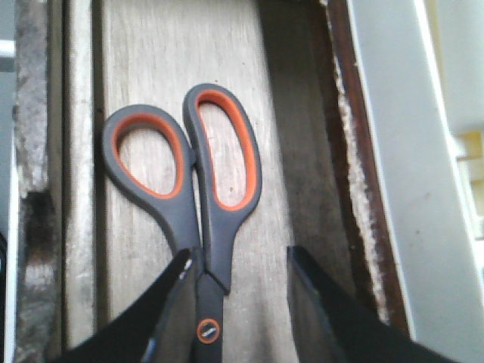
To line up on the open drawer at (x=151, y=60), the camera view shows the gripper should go up.
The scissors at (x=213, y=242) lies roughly 2 inches from the fingertips.
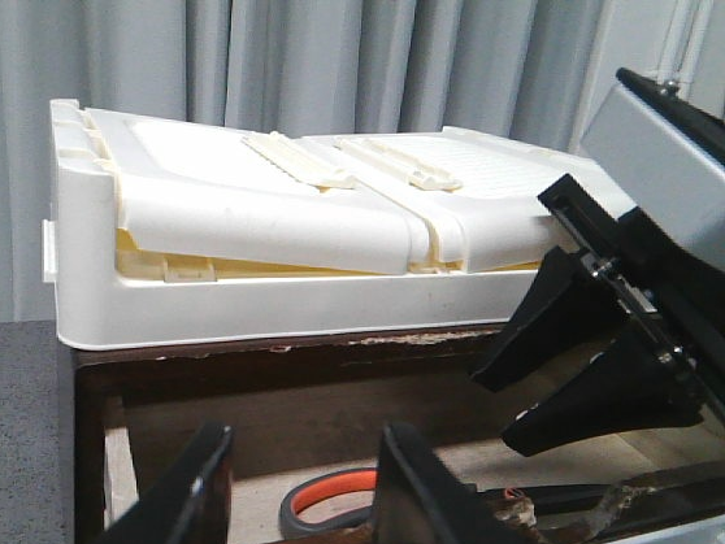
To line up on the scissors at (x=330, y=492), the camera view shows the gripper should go down.
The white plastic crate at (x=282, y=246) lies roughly 6 inches from the fingertips.
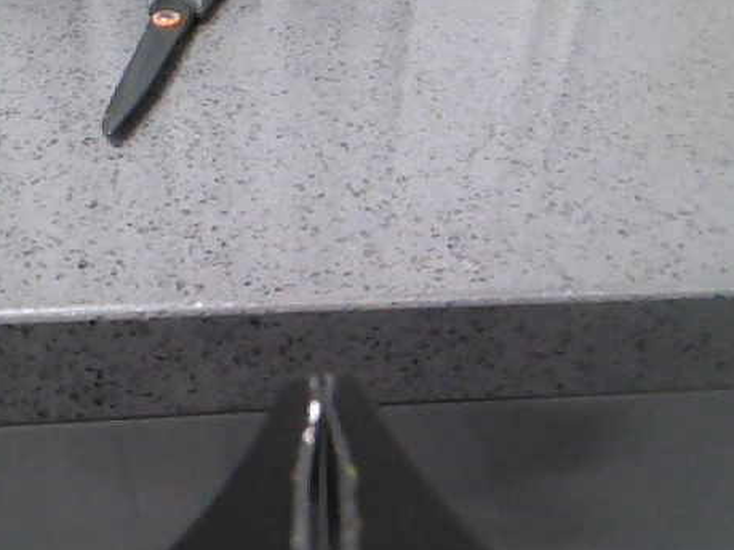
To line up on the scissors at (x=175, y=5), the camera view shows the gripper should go up.
